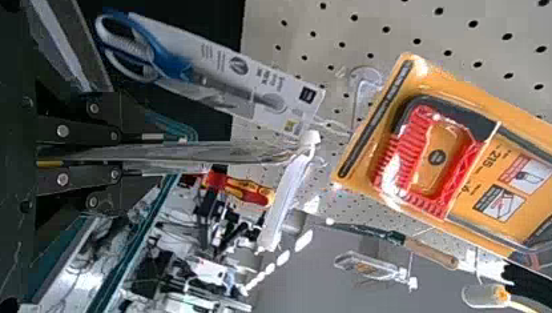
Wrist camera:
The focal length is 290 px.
how far between pixel (500, 164) and pixel (379, 129)
Measure in m. Answer in a sentence.
=> Taking depth into account, pixel (500, 164) and pixel (379, 129) are 0.108 metres apart.
In three-dimensional space, how far apart are pixel (444, 220) and pixel (535, 37) (m)? Answer in a sentence.
=> A straight line from pixel (444, 220) to pixel (535, 37) would be 0.164 metres long.
Range to pixel (500, 164) (m)? Tell me briefly.
=> Along the camera's viewing axis, pixel (500, 164) is 0.238 metres out.
Give me the range from the camera to pixel (204, 55). Measure in m. Answer in a sentence.
=> From the viewpoint of this photo, pixel (204, 55) is 0.239 metres away.
Find the distance between pixel (262, 51) and pixel (204, 55). Measure in m. Tell me briefly.
=> The 3D distance between pixel (262, 51) and pixel (204, 55) comes to 0.083 metres.
What's the camera's distance to pixel (262, 51) (m)? Answer in a sentence.
=> The distance between the camera and pixel (262, 51) comes out to 0.303 metres.
Please report the distance between the lens and pixel (535, 37). Measure in m. Answer in a sentence.
=> Seen from the camera, pixel (535, 37) lies at a depth of 0.225 metres.
